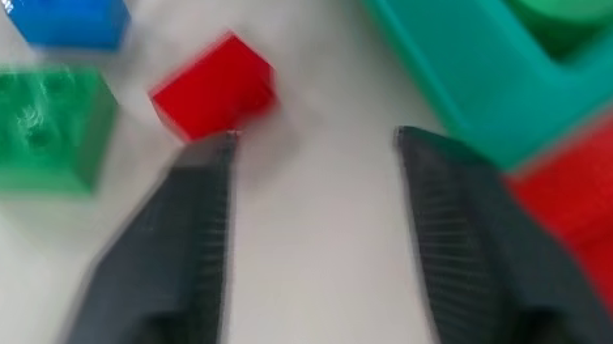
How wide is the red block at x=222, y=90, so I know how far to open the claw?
1.4in.
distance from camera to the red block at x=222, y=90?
6.2in.
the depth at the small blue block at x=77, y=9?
6.8in.
